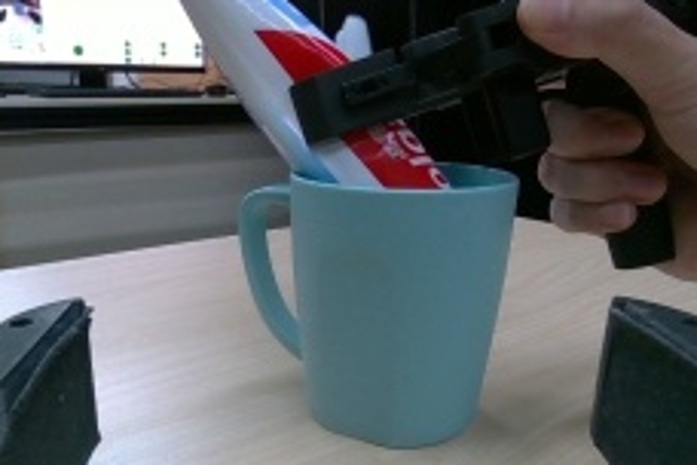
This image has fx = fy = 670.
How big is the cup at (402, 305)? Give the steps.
Actual size ≈ 9.7 cm
Opposite edges: (258, 305), (496, 305)
Apparent size = 496 - 258 = 238 px
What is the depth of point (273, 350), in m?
0.351
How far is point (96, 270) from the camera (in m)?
0.489
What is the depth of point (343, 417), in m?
0.260
